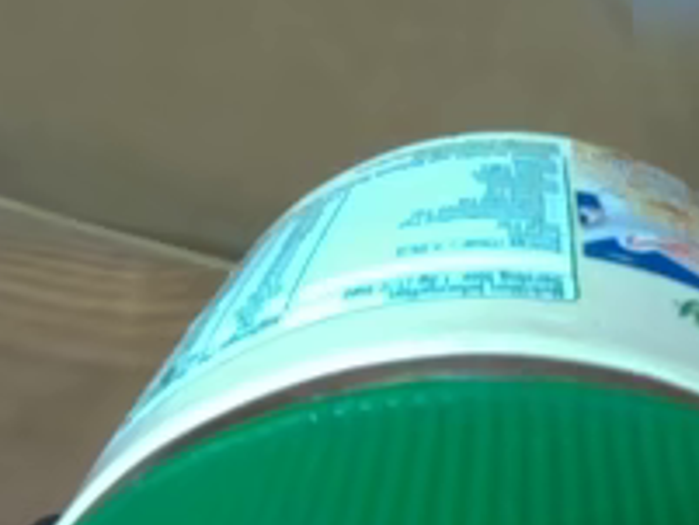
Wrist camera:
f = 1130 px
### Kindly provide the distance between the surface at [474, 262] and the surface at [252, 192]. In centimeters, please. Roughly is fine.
Estimated: 31 centimeters.

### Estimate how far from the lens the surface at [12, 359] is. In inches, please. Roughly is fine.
Roughly 18 inches.

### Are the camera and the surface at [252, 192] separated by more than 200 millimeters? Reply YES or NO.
YES

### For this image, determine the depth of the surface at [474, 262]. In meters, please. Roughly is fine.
Looks like 0.08 meters.

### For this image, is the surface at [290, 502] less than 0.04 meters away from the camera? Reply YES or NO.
NO

